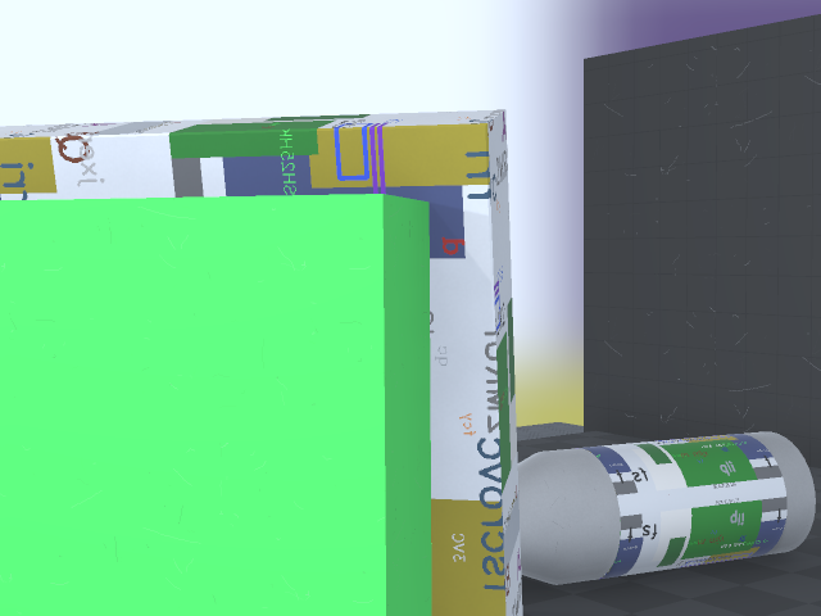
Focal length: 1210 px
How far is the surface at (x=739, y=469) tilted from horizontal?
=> ~51°
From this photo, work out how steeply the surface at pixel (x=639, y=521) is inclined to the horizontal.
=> ~87°
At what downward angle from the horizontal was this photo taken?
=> ~3°
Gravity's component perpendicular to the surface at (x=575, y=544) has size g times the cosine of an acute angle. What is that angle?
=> ~79°
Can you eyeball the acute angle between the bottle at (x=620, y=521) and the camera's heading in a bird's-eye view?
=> ~65°
